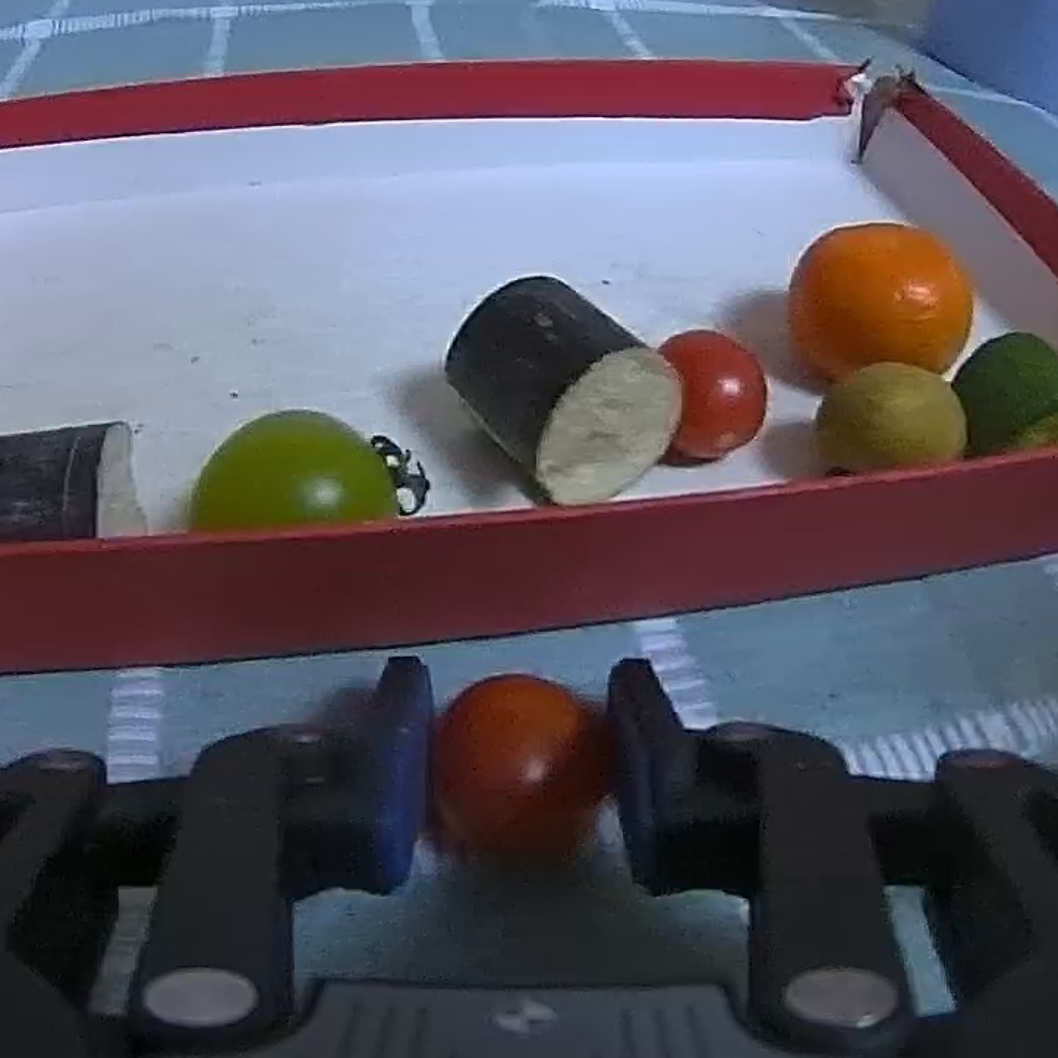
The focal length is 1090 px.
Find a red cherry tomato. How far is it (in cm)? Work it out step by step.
Pixel: (718, 370)
Endpoints: (709, 330), (721, 457)
Apparent size = sqrt((721 - 709)^2 + (457 - 330)^2) = 128 px
Actual size ≈ 2.5 cm
Distance = focal length * actual size / apparent size = 1090 * 2.5 / 128 = 21.3 cm
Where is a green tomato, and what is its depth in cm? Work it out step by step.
Pixel: (287, 468)
Endpoints: (200, 473), (386, 464)
Apparent size = sqrt((386 - 200)^2 + (473 - 464)^2) = 186 px
Actual size ≈ 2.9 cm
Distance = focal length * actual size / apparent size = 1090 * 2.9 / 186 = 17.0 cm
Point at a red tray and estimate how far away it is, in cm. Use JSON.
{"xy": [166, 257], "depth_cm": 26.9}
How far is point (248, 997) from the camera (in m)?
0.061
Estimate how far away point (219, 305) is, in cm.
25.1
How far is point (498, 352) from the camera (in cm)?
19.7
